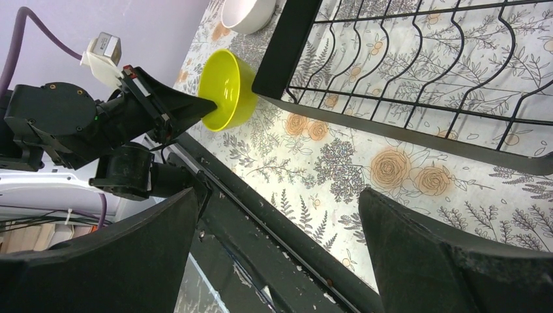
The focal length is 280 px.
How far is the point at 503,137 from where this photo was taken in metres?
0.218

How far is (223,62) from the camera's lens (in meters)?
0.407

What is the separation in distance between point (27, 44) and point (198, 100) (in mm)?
449

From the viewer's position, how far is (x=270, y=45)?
1.114 feet

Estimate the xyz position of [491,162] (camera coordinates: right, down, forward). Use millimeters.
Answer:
(150, 2, 198)

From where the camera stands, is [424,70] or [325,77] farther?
[325,77]

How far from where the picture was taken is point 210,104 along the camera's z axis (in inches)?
16.74

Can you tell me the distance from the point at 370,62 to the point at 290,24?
109mm

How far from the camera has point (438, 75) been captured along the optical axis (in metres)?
0.266

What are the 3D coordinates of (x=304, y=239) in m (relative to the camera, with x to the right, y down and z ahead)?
(0.030, 0.096, 0.339)

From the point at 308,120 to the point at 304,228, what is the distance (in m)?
0.138

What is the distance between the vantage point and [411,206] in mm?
256

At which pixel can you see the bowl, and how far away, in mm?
(224,88), 436 mm

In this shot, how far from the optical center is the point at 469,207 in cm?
22.5

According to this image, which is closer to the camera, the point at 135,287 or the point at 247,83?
the point at 135,287

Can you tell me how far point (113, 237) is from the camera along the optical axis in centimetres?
8.2

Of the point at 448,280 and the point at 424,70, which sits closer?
the point at 448,280

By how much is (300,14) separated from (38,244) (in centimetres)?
84.0
